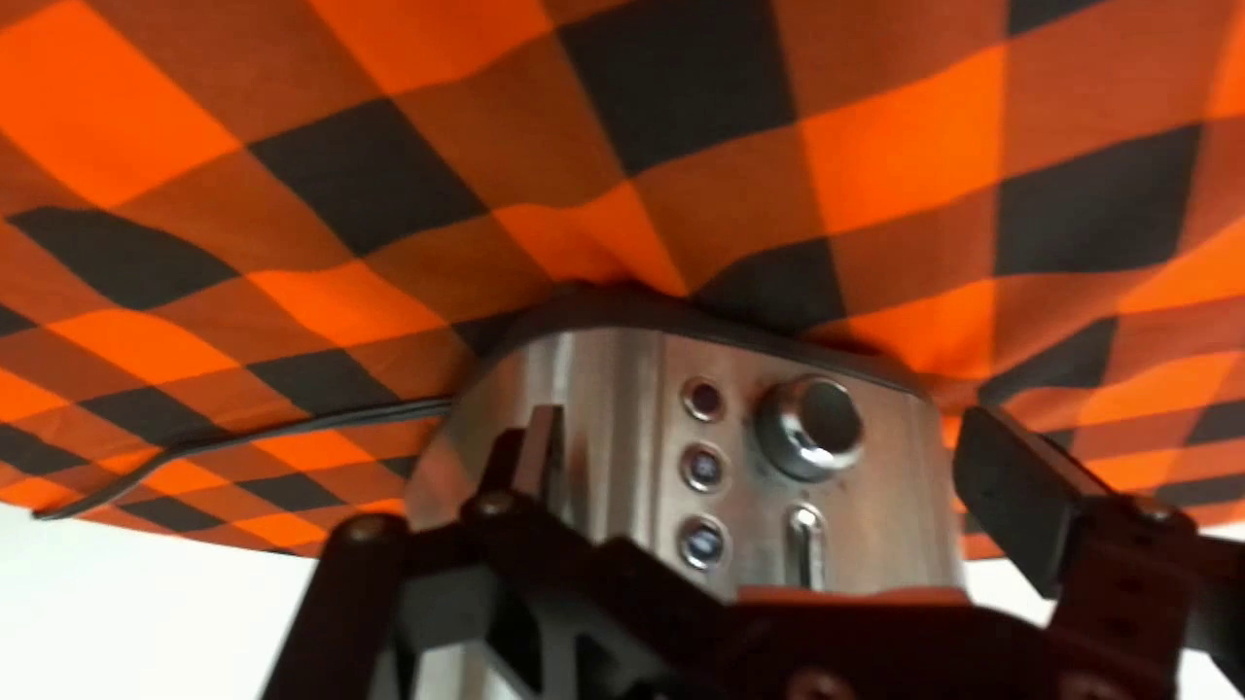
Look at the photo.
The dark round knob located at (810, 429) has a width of 2.5 cm.
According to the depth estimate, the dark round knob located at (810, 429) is 16.7 cm from the camera.
